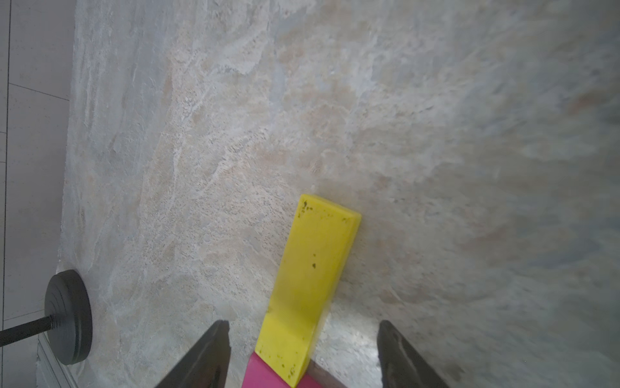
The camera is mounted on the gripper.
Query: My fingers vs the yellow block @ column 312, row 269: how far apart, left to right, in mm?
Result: 5 mm to the right.
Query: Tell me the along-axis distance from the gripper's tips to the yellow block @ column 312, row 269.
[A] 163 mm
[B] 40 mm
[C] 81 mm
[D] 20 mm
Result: D
